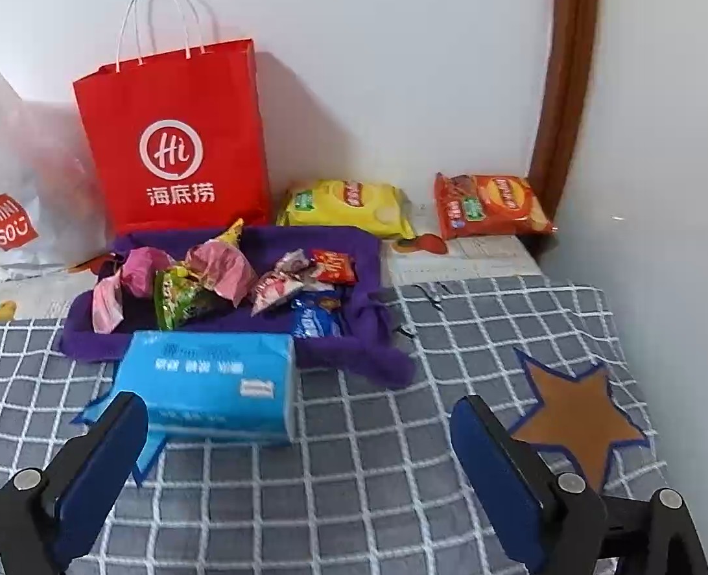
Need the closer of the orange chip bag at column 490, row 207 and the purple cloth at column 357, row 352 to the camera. The purple cloth
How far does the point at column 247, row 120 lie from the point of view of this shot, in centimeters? 42.3 cm
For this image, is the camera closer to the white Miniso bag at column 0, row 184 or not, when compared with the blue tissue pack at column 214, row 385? No
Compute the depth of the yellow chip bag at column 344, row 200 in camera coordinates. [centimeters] 55.6 cm
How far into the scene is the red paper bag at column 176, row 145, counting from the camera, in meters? 0.432 m
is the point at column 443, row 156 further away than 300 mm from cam Yes
